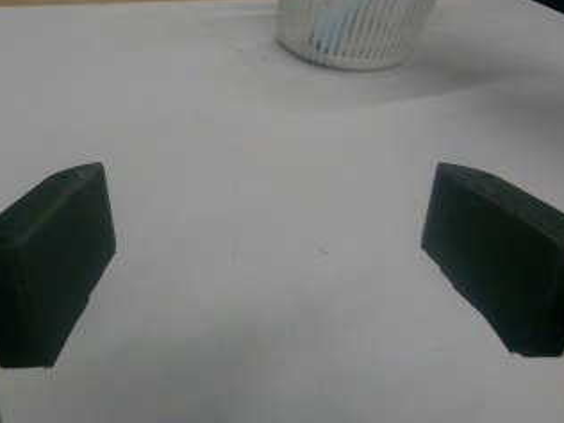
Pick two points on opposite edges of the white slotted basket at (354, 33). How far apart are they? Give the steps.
Physical size ≈ 12.0 cm
Edges: (277, 32), (420, 32)
Apparent size = 420 − 277 = 143 px
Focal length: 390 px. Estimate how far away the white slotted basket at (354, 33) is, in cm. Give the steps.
Depth = focal length × physical size ÷ apparent size = 390 × 12.0 ÷ 143 = 32.7 cm
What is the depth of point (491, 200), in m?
0.078
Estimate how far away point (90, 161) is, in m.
0.206
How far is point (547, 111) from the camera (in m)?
0.327
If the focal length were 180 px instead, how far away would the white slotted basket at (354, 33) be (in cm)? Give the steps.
Depth = focal length × physical size ÷ apparent size = 180 × 12.0 ÷ 143 = 15.1 cm
